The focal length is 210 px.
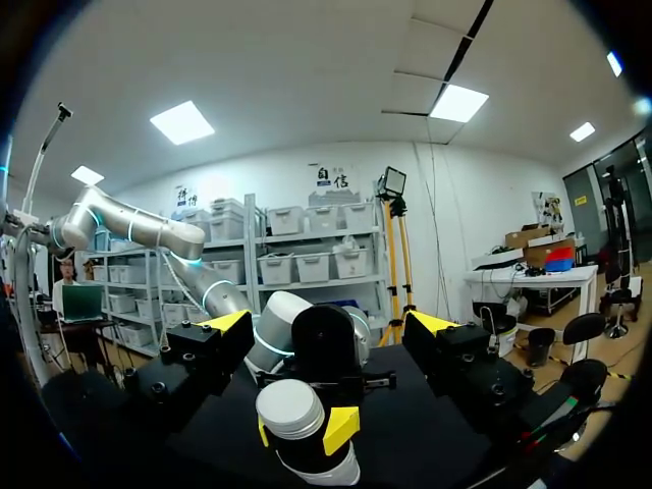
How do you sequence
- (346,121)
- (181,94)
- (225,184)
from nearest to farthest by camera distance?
(181,94)
(346,121)
(225,184)

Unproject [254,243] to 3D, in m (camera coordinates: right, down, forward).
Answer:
(-0.657, 0.033, 1.760)

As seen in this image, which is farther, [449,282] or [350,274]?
[449,282]

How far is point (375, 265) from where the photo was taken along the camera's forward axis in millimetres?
2194

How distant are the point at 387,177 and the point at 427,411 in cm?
162.5

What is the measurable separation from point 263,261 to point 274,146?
153.9 centimetres

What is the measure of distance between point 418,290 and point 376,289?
50.1cm

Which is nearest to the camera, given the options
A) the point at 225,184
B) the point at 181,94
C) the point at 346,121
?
the point at 181,94

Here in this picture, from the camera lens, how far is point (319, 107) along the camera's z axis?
1.862 m

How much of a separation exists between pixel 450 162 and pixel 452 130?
45.4 centimetres

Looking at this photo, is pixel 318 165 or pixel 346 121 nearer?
pixel 346 121

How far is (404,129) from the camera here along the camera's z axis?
2276mm

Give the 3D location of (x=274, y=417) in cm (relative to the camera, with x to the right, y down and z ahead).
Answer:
(-3.1, 9.8, 8.6)

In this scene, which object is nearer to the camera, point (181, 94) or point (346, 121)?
point (181, 94)

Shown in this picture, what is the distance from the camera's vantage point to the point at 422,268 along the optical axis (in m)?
2.258

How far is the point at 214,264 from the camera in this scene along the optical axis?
66.52 inches

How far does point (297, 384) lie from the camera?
11.4 cm

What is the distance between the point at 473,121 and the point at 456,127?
254 mm

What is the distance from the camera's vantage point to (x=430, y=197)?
239.5cm

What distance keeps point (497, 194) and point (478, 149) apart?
75.9 cm

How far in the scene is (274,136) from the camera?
222.3 centimetres

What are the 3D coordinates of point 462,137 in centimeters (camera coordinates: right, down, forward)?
(181.4, -142.7, 232.1)

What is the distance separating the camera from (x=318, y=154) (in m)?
2.481
